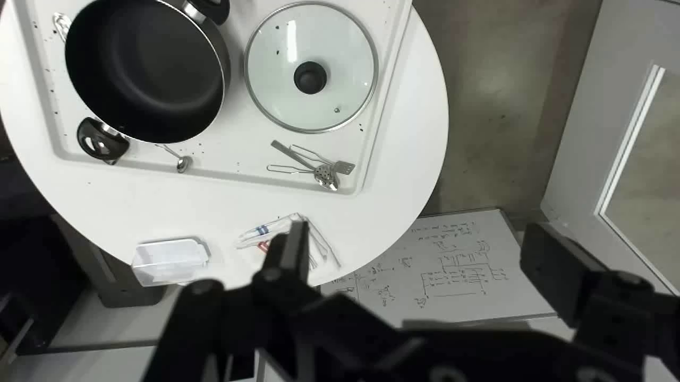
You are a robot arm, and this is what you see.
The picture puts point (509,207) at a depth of 1.736 m.
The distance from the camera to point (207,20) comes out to 0.625 m.
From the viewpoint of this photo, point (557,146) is 1.574 m away.
